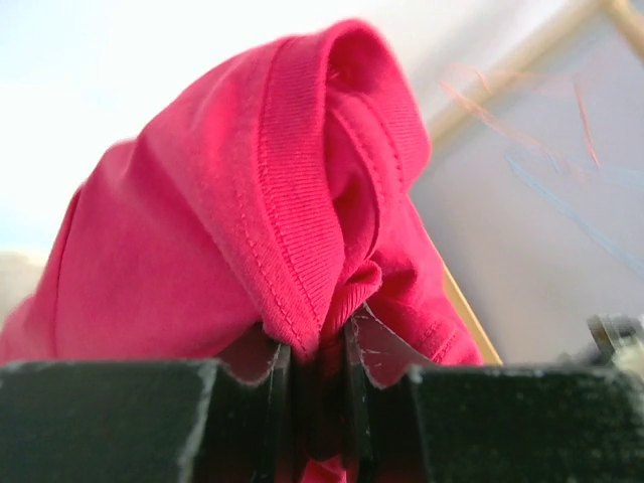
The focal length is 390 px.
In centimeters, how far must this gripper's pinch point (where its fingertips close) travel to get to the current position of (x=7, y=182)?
49.1

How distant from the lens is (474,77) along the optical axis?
31.97 inches

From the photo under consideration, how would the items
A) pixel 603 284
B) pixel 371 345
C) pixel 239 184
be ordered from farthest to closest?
pixel 603 284 → pixel 239 184 → pixel 371 345

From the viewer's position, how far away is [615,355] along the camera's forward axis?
43.3cm

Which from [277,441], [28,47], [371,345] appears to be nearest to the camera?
[277,441]

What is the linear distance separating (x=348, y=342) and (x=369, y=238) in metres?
0.038

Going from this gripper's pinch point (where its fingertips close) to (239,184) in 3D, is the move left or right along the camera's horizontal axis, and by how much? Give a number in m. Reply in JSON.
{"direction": "left", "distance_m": 0.022}

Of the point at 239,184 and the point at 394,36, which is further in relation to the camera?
the point at 394,36

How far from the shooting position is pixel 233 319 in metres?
0.115

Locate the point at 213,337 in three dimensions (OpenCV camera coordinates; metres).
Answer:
(-0.033, 0.028, 0.117)

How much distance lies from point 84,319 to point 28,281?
36.1cm

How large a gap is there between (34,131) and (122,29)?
0.573 ft

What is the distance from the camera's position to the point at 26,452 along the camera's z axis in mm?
30

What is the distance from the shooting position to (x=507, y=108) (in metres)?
0.906

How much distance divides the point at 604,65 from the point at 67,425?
1.006m

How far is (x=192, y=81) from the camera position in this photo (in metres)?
0.600

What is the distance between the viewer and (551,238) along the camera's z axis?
834 mm

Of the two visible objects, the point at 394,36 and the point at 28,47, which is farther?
the point at 394,36

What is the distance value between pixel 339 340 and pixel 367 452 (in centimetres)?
4.3

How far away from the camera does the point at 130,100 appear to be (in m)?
0.594

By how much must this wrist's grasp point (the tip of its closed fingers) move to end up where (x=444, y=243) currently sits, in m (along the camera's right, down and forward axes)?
(0.308, -0.022, 0.864)

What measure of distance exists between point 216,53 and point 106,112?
0.193m

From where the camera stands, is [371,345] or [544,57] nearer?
[371,345]

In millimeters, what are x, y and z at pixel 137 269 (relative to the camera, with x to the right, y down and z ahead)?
(-64, 8, 133)

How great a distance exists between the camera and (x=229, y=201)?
0.110 metres

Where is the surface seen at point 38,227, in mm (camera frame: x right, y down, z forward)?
(-334, -19, 453)

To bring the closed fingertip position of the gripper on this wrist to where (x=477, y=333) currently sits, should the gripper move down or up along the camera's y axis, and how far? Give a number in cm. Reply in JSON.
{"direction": "down", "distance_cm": 18.5}
